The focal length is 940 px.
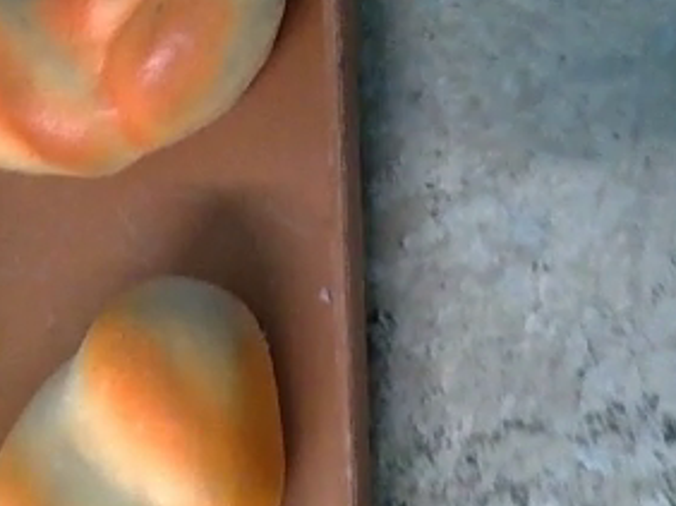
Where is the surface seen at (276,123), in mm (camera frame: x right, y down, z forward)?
(-10, -22, 164)

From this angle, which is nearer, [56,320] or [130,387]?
[130,387]

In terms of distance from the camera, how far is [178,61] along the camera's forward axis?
0.485 ft

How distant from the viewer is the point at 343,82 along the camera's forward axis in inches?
5.90

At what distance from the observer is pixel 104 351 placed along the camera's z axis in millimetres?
153

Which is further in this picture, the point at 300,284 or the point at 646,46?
the point at 300,284

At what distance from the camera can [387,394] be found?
158 mm

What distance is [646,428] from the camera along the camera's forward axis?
13.5 cm

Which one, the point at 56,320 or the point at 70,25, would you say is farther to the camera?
the point at 56,320

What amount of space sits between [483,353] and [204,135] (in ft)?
0.21

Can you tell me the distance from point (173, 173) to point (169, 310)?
3.2 centimetres

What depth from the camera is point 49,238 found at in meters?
0.19

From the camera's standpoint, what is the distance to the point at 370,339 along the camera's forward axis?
0.527 feet

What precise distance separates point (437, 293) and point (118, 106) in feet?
0.20

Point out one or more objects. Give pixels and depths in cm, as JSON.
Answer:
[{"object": "croissant", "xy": [125, 452], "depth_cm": 14.9}]

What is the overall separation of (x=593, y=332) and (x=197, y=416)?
6.3 cm

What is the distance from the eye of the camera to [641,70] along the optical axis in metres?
0.14

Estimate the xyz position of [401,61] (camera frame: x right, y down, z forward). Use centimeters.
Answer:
(1.1, -3.1, 15.5)
